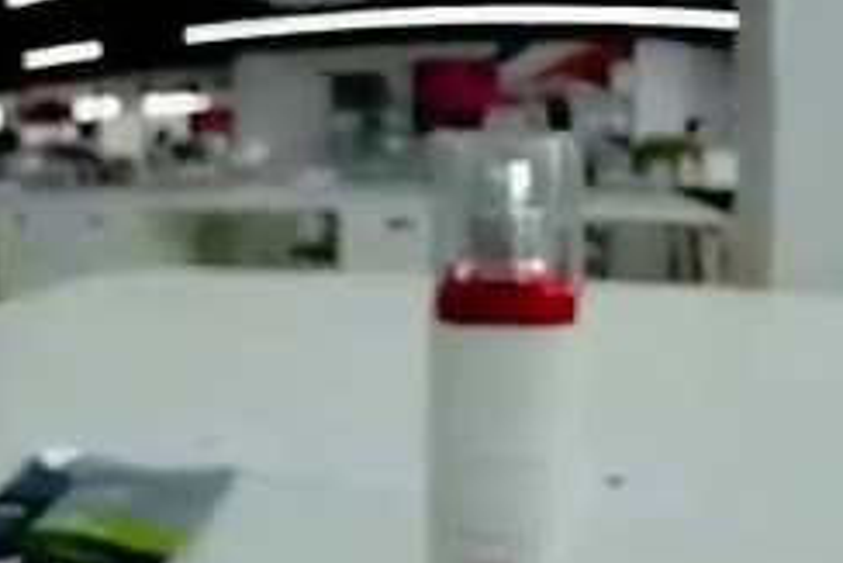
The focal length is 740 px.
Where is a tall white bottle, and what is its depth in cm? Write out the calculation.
Location: (513, 191)
Endpoints: (431, 417), (573, 421)
Apparent size = √((573 - 431)² + (421 - 417)²) = 142 px
Real size ≈ 3.7 cm
Distance from the camera = focal length × real size / apparent size = 740 × 3.7 / 142 = 19.3 cm
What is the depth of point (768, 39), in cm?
223.0
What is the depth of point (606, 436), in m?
0.426
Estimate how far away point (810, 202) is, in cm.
219.0
